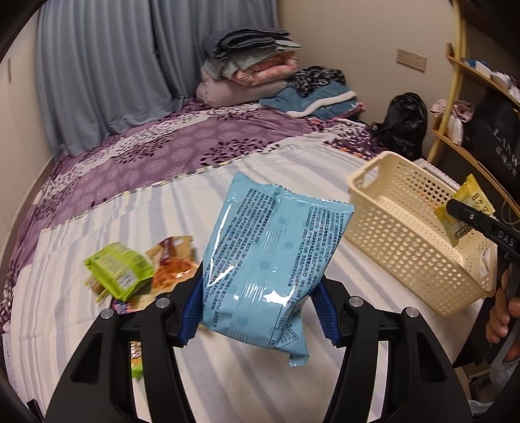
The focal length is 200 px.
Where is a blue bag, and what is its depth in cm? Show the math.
Position in the image: (269, 254)
Edge pixels: (205, 249), (318, 284)
Apparent span = √((318 − 205)² + (284 − 249)²) = 118 px
Actual span ≈ 5.9 cm
Depth = focal length × actual span ÷ apparent span = 200 × 5.9 ÷ 118 = 10.0 cm
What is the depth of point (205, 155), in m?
0.714
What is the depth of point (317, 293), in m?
0.091
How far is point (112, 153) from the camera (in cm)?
81.8
